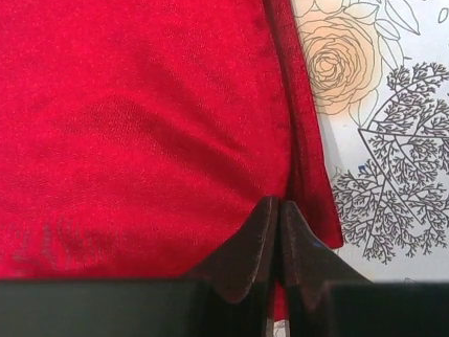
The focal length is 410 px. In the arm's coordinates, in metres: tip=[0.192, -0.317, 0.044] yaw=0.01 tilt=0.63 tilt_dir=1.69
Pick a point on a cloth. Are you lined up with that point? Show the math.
Cloth: at (134, 96)
Going straight down, the gripper lands at: (282, 194)
Error right in the picture ≈ -0.059 m
Error up in the picture ≈ 0.038 m
Picture right, in the arm's axes = (cos(yaw), sin(yaw)) = (cos(0.01), sin(0.01)) = (1.000, 0.010)
Picture up, in the arm's axes = (-sin(yaw), cos(yaw)) = (-0.010, 1.000)
Move = error right · picture right + error up · picture up = -0.059 · (1.000, 0.010) + 0.038 · (-0.010, 1.000) = (-0.059, 0.037) m
Target = tip + move = (0.192, -0.317) + (-0.059, 0.037) = (0.133, -0.280) m
Length of the move = √((-0.059)² + 0.037²) = 0.070 m
Lined up (within 0.02 m)? 0.070 ≥ 0.02, so no
